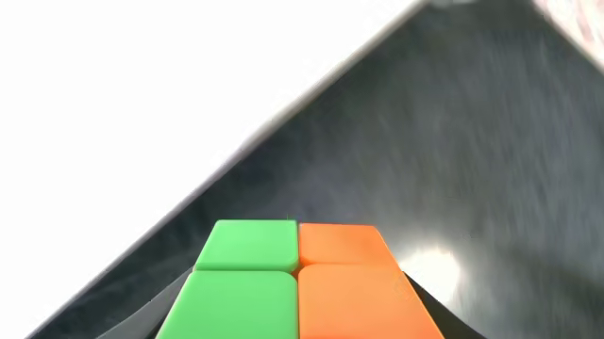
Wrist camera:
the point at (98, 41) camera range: 24 cm
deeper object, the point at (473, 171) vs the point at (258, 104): the point at (473, 171)
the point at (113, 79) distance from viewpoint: 23 cm
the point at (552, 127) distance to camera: 26 cm
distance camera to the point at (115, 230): 22 cm
